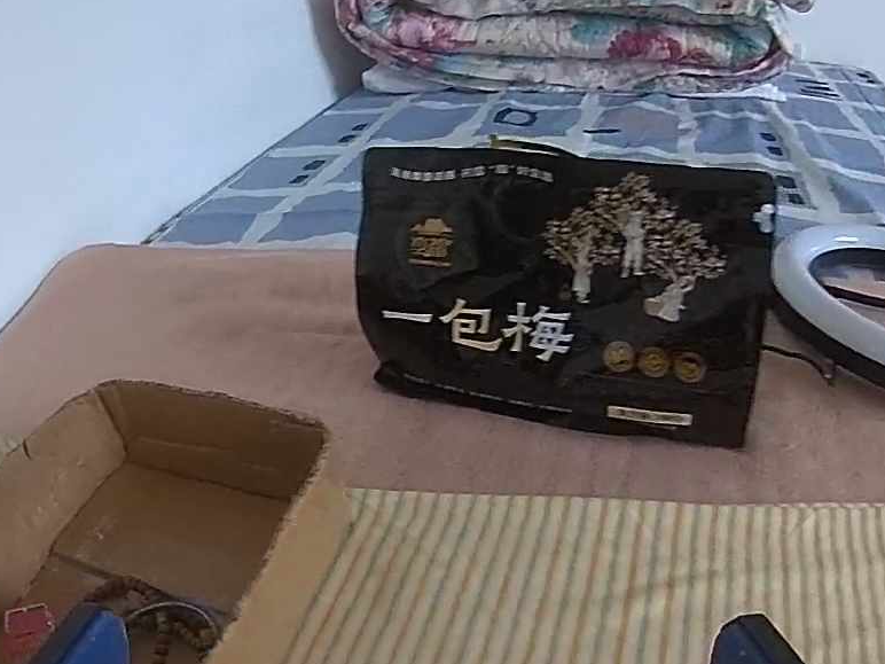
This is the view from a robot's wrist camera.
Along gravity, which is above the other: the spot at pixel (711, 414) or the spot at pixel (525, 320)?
The spot at pixel (525, 320).

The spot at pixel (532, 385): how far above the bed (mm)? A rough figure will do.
20 mm.

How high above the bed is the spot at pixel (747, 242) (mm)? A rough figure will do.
111 mm.

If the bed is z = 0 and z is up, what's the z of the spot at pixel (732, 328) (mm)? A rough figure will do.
70 mm.

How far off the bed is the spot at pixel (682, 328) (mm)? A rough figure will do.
65 mm.

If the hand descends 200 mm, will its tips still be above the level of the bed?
No.

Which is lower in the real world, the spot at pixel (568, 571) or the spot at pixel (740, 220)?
The spot at pixel (568, 571).

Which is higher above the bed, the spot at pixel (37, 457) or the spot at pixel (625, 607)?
The spot at pixel (37, 457).

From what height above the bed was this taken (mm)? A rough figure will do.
268 mm.

